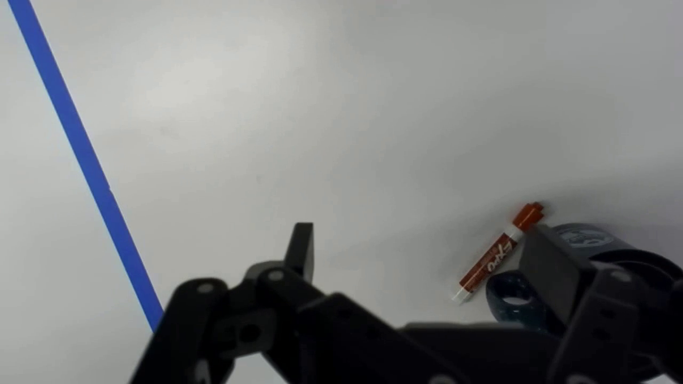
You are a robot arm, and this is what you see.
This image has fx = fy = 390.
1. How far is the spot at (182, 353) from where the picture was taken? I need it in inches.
3.3 in
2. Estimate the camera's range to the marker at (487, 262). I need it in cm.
37.1 cm
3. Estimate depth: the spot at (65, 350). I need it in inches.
18.7 in
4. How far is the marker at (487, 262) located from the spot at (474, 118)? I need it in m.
0.136 m
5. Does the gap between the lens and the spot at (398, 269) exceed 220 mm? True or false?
true
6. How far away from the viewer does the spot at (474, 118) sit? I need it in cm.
35.6 cm
